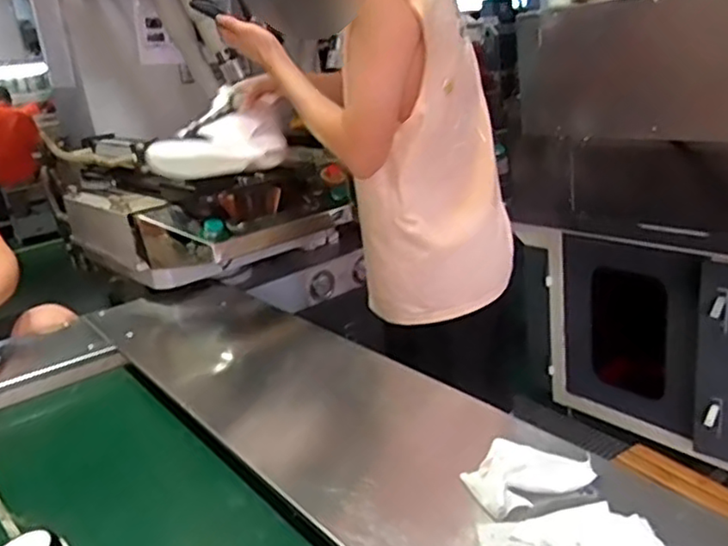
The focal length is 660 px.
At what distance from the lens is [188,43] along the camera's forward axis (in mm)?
1645

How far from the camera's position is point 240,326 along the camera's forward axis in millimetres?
1294

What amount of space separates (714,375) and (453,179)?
0.981 m

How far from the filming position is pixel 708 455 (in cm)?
174.3

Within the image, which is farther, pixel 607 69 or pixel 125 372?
pixel 607 69

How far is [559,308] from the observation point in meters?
2.029

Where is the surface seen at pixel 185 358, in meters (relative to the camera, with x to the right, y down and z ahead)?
(-0.353, 0.169, 1.306)

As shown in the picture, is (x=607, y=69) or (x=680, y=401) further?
(x=680, y=401)

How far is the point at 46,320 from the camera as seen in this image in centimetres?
136.7

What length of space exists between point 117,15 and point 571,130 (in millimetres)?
1275

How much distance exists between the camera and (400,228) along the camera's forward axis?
1.101 meters

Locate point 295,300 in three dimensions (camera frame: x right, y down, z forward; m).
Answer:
(-0.177, 0.073, 1.715)

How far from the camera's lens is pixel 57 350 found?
1230mm

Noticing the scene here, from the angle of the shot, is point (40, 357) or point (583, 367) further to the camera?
point (583, 367)

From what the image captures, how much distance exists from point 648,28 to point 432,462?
92.7 centimetres

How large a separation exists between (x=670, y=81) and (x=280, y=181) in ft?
2.746

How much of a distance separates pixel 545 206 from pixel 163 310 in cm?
111.3

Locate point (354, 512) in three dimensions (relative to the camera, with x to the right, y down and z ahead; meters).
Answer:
(-0.010, 0.255, 0.703)

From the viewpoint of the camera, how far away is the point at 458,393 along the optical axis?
0.911m

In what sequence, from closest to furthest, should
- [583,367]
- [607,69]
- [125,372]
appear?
[125,372], [607,69], [583,367]

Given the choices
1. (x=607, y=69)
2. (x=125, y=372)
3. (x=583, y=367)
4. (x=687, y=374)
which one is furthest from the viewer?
(x=583, y=367)

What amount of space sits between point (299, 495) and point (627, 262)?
1349mm

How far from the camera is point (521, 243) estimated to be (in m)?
2.057
